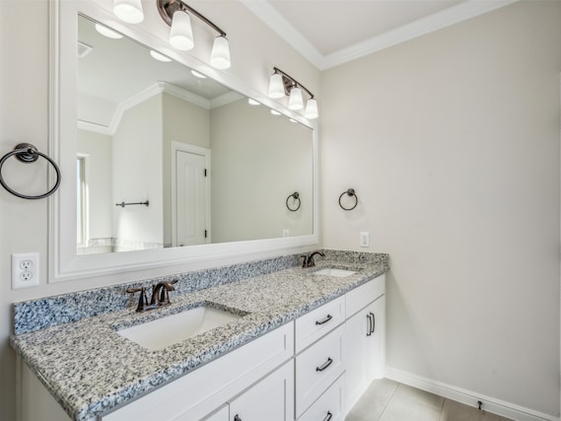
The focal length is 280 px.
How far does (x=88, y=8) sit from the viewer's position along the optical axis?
3.47 ft

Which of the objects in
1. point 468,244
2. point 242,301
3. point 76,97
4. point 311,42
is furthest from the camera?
point 311,42

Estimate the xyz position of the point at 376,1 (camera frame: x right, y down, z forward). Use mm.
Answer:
(626, -1378, 1894)

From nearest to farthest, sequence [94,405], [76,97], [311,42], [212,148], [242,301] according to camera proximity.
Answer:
[94,405], [76,97], [242,301], [212,148], [311,42]

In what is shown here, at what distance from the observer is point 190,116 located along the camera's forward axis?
1523mm

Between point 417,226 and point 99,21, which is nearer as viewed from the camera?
point 99,21

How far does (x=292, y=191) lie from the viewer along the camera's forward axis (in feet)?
7.52

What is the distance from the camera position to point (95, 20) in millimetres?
1083

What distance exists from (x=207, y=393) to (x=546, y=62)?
2450 millimetres

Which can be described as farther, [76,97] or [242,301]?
[242,301]

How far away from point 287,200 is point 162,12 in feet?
4.61

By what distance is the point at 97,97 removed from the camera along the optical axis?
3.65ft

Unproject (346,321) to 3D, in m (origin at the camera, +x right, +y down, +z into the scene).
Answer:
(0.38, 0.65, 1.66)

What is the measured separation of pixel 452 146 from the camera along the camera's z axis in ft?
6.60

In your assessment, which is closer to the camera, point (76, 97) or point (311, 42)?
point (76, 97)

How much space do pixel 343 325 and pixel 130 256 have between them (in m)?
1.18

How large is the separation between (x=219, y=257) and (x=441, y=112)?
1.83 m

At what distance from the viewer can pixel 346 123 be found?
96.9 inches

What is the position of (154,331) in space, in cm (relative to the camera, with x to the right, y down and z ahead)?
(-51, 48, 111)

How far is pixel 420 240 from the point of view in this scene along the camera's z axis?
2119 millimetres

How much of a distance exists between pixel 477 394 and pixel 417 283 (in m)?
0.76

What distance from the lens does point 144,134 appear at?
131 cm

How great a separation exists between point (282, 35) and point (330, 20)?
0.36 m
